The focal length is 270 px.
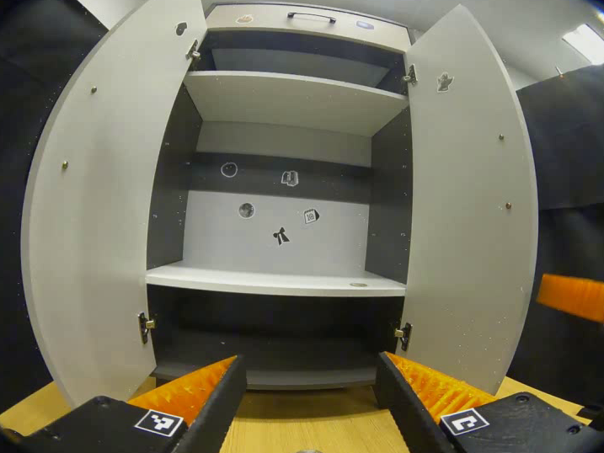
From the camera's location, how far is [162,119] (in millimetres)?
370

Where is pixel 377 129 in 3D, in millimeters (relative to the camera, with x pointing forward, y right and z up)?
(645, 195, 292)

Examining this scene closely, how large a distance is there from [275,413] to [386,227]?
522mm

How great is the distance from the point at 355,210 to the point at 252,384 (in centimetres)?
52.6

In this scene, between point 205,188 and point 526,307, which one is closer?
point 526,307

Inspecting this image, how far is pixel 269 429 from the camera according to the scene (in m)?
0.370

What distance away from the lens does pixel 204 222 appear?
63.7 centimetres

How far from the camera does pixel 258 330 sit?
0.631 meters

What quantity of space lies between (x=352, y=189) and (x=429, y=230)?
0.329m

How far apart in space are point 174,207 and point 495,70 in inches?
25.17

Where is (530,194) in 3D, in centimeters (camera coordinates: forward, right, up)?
(20.0, 23.2, 4.1)

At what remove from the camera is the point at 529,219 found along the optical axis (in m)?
0.201

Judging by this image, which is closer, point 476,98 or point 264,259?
point 476,98

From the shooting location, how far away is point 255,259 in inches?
25.91

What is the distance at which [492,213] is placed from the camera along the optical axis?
25.8 cm

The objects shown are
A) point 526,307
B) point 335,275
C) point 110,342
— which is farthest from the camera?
point 335,275

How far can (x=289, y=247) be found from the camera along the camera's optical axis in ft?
2.198

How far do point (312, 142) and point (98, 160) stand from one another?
1.789 feet

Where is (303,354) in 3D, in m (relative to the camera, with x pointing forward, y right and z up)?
(0.513, 0.001, -0.309)

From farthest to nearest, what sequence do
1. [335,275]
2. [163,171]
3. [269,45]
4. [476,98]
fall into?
[335,275]
[269,45]
[163,171]
[476,98]

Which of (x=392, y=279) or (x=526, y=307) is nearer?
(x=526, y=307)

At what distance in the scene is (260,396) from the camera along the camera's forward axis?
1.611 feet

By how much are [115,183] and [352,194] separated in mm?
557
